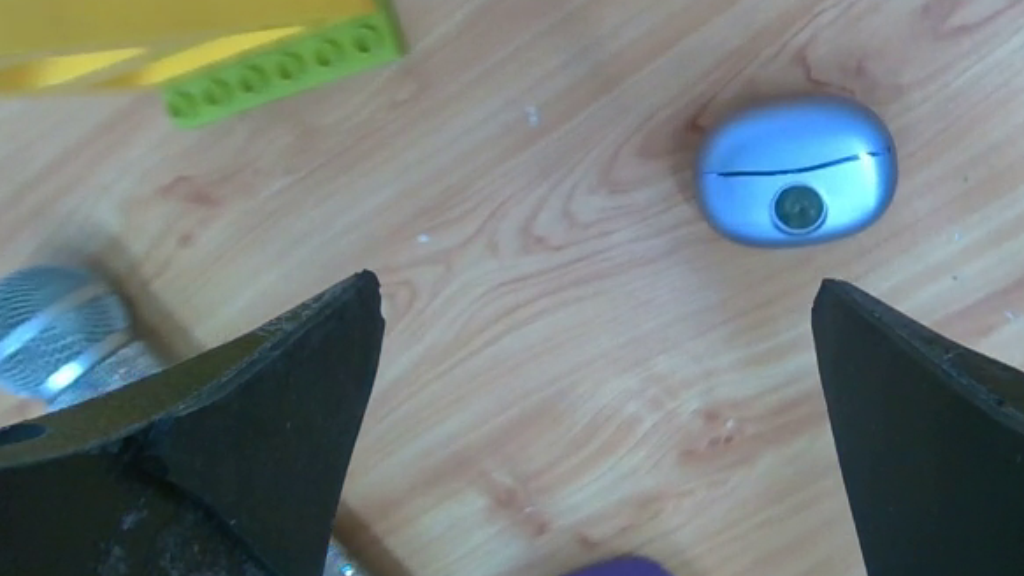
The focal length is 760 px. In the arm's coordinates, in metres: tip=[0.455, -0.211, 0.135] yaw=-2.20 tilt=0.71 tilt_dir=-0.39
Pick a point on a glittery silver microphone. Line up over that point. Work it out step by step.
Glittery silver microphone: at (55, 348)
Spot straight below the gripper: (667, 186)
Error right in the image ≈ -0.220 m
Error up in the image ≈ -0.063 m
Image right, in the arm's axes = (cos(yaw), sin(yaw)) = (cos(-2.20), sin(-2.20)) = (-0.589, -0.808)
Image up, in the arm's axes = (-sin(yaw), cos(yaw)) = (0.808, -0.589)
Move = error right * image right + error up * image up = -0.220 * (-0.589, -0.808) + (-0.063) * (0.808, -0.589) = (0.079, 0.215) m
New position = tip + move = (0.455, -0.211) + (0.079, 0.215) = (0.534, 0.004) m
Distance to move = sqrt(0.079^2 + 0.215^2) = 0.229 m
Lined up before moving (within 0.02 m)? 0.229 >= 0.02, so no
